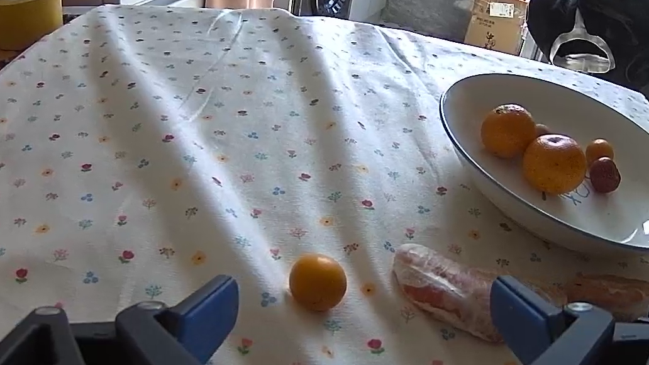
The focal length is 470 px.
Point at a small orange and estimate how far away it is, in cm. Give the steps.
Position in the image: (554, 163)
Opposite edges: (554, 134), (554, 194)
Size in the image = 194 - 134 = 60 px
Real size ≈ 4.0 cm
Depth = focal length × real size / size in the image = 470 × 4.0 / 60 = 31.3 cm
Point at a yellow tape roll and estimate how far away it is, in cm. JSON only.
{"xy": [30, 11], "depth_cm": 35.2}
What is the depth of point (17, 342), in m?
0.07
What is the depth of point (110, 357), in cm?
8.5
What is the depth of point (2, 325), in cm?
15.4
